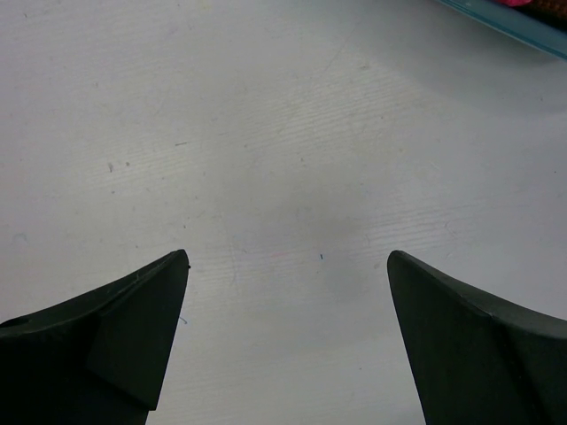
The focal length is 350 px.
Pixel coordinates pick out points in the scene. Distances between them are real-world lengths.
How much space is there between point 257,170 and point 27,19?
0.703 feet

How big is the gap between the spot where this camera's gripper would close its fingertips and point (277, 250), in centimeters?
12.9

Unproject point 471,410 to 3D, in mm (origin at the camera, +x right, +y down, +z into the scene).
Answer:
(43, 46, 82)

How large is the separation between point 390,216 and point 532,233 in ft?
0.348

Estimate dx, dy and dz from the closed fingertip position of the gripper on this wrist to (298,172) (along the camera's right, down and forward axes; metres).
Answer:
(0.007, -0.053, 0.117)

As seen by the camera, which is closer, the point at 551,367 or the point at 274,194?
the point at 551,367

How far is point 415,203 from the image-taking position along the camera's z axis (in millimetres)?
262

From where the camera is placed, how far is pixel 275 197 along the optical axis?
0.890 ft

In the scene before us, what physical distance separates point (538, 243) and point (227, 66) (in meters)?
0.267

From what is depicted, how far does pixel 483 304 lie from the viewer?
0.289ft

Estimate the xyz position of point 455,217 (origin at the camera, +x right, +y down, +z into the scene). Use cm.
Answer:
(12.4, -0.1, 26.0)

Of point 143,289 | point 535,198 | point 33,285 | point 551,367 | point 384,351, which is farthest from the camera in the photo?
point 33,285

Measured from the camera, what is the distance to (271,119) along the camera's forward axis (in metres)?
0.262

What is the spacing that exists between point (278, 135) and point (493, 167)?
0.160 meters

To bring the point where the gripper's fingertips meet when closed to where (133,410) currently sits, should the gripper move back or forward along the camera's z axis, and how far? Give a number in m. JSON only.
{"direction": "back", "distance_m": 0.051}

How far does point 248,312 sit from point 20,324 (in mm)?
224

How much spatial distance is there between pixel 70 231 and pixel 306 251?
0.656 feet

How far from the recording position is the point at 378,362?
11.20 inches

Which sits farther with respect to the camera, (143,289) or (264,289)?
(264,289)

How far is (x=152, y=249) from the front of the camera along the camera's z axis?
288mm

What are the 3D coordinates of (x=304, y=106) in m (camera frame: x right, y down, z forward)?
(0.010, -0.083, 0.259)

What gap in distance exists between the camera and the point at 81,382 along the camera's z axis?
0.074m

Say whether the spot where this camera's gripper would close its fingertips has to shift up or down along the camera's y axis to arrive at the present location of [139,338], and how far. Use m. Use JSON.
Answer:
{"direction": "down", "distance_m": 0.018}

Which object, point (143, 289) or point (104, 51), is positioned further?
point (104, 51)

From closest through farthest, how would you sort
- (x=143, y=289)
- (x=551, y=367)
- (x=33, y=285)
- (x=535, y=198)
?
(x=551, y=367), (x=143, y=289), (x=535, y=198), (x=33, y=285)

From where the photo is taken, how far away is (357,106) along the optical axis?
0.837ft

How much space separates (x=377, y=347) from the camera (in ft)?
0.927
